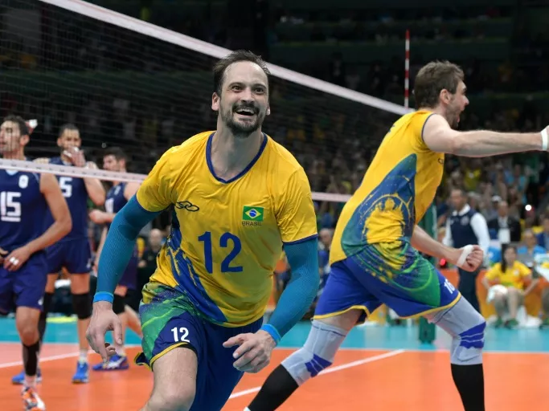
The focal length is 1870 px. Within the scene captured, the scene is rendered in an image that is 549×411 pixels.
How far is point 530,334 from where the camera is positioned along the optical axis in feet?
92.0

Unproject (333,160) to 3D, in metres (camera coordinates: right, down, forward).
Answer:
(0.94, -0.73, 30.17)

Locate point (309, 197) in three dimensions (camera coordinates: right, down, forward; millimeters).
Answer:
(147, -36, 7960)

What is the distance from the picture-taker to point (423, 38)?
168ft

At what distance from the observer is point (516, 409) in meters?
14.4

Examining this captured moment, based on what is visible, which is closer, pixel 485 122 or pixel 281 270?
pixel 281 270

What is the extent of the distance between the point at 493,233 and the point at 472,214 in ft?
29.1

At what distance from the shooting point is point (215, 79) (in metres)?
8.20

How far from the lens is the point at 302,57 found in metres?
53.5

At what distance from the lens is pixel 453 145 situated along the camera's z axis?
10175 mm

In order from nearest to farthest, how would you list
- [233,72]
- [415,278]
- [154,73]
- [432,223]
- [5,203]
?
[233,72]
[415,278]
[5,203]
[432,223]
[154,73]

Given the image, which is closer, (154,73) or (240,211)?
(240,211)

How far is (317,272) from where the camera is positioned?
783cm

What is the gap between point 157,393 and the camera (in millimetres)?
7342

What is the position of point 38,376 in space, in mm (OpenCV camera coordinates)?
(-2134, 1550, 16932)

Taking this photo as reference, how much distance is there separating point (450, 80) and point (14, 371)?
8790 mm

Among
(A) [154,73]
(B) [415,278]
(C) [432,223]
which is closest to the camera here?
(B) [415,278]

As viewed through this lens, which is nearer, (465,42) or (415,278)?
(415,278)

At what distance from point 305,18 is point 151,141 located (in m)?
30.6

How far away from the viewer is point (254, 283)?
8282mm

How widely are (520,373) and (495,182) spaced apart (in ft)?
76.9

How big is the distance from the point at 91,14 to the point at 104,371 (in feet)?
19.1

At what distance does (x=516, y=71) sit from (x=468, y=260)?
131ft
